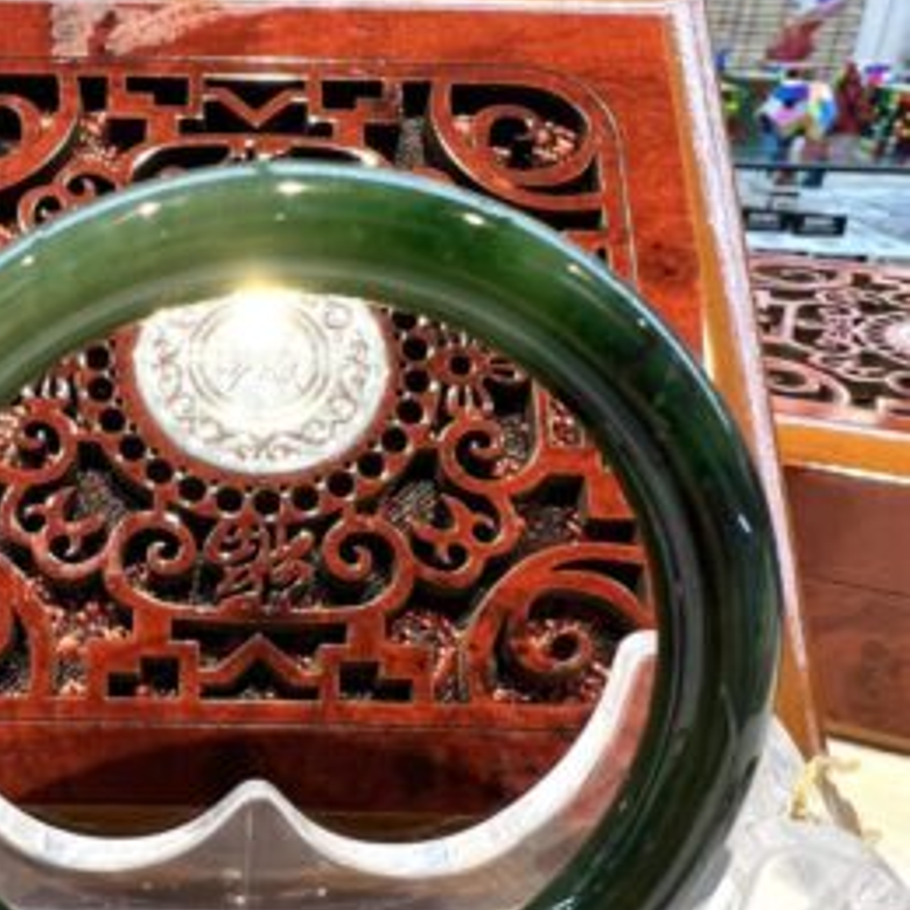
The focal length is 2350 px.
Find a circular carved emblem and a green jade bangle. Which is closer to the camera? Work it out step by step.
Circular carved emblem: at (264, 379), depth ≈ 23.6 cm
Green jade bangle: at (351, 264), depth ≈ 17.6 cm
Comparison: 17.6 < 23.6
Answer: green jade bangle
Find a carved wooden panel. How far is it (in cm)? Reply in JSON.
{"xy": [166, 537], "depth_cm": 23.5}
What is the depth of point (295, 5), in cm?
24.6
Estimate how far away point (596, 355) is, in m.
0.176
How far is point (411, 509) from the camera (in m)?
0.237
